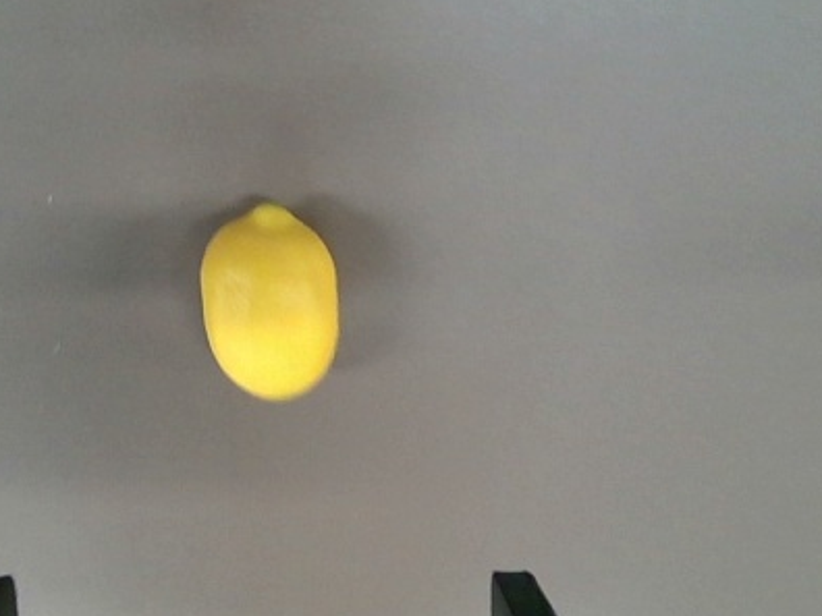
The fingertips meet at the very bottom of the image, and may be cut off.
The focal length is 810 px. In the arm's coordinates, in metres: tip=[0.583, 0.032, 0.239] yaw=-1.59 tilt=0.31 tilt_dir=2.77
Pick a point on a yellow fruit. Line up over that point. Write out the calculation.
Yellow fruit: at (268, 270)
Spot straight below the gripper: (328, 243)
Gap right in the image ≈ -0.024 m
Gap up in the image ≈ -0.004 m
Image right, in the arm's axes = (cos(yaw), sin(yaw)) = (cos(-1.59), sin(-1.59)) = (-0.019, -1.000)
Image up, in the arm's axes = (-sin(yaw), cos(yaw)) = (1.000, -0.019)
Move = gap right × image right + gap up × image up = -0.024 × (-0.019, -1.000) + (-0.004) × (1.000, -0.019) = (-0.004, 0.024) m
New position = tip + move = (0.583, 0.032) + (-0.004, 0.024) = (0.579, 0.056) m
Distance to move = √((-0.004)² + 0.024²) = 0.024 m
Lined up already (within 0.02 m)? 0.024 ≥ 0.02, so no
